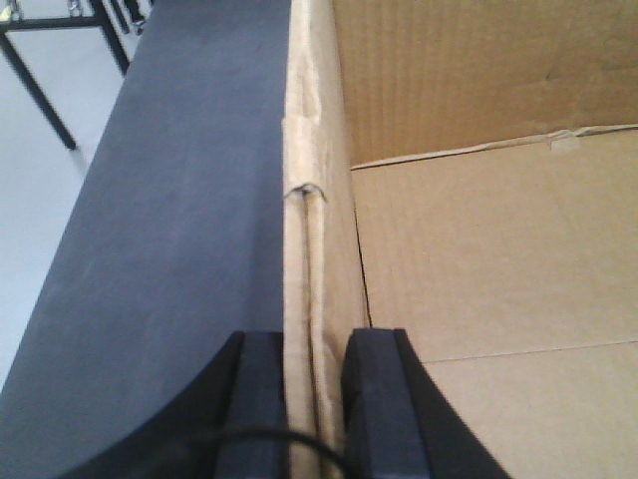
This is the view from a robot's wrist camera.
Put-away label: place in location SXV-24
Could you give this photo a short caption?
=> Gripper at a box's edge
From the viewpoint of this shot, is the carton at column 478, row 259 under 20 centimeters away?
=> Nope.
camera to the point at column 536, row 350 distance pls
Use cm. No need to be exact. Answer in a sentence.
=> From where the picture was taken, the point at column 536, row 350 is about 27 centimeters away.
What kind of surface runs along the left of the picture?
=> It is a flat, dark blue-grey surface, with a pale floor beyond it.
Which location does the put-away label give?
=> SXV-24
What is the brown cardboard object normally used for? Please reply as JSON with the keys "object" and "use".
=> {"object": "cardboard box", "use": "packing, storing or shipping things"}
